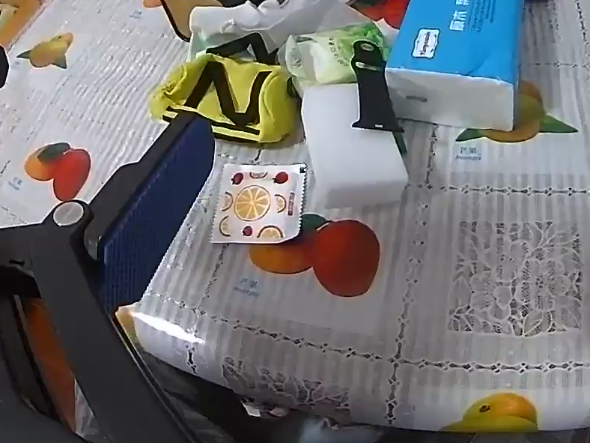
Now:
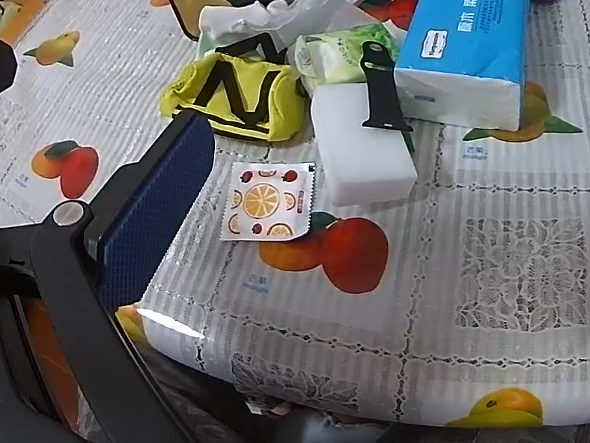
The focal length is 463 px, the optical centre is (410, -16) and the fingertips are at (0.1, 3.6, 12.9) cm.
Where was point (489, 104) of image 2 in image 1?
[482, 104]
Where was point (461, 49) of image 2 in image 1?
[453, 48]
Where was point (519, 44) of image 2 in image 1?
[513, 43]
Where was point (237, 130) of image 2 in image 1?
[228, 132]
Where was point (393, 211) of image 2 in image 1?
[385, 214]
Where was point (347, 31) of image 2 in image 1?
[339, 30]
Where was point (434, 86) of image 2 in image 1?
[426, 86]
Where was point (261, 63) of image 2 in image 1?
[252, 63]
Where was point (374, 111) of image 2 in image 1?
[365, 112]
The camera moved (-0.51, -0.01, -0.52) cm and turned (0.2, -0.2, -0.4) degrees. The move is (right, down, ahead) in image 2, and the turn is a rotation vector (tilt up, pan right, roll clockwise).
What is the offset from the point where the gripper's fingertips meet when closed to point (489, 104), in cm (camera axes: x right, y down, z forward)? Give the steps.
Same point in image 1: (482, 104)
Lens distortion: small
Corrected for the turn = (482, 104) rotated by (-0.2, 0.2, 0.4) degrees = (483, 106)
Parallax in x = 483 - 489 = -6 px, too small to triangulate
Depth ~ 31.3 cm
Right of the camera ~ 5.5 cm
Down from the camera ~ 8.4 cm
Offset = (right, down, depth) - fingertips = (5.5, 8.4, 31.3) - (0.1, 3.6, 12.9) = (5.4, 4.8, 18.4) cm
Would closing now pinch that exact spot? no
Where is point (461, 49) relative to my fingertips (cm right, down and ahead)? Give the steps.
Same point in image 1: (453, 48)
Lens distortion: small
Corrected for the turn = (453, 48) rotated by (-0.2, 0.2, 0.4) degrees = (454, 50)
Parallax in x = 454 - 461 = -7 px, too small to triangulate
Depth ~ 31.7 cm
Right of the camera = (x - centre x) * depth / focal length = (461 - 410) * 31.7 / 463 = 3.5 cm
Down from the camera = (y - centre y) * depth / focal length = (49 - (-16)) * 31.7 / 463 = 4.5 cm
Offset = (right, down, depth) - fingertips = (3.5, 4.5, 31.7) - (0.1, 3.6, 12.9) = (3.4, 0.9, 18.8) cm
Would closing now pinch that exact spot? no
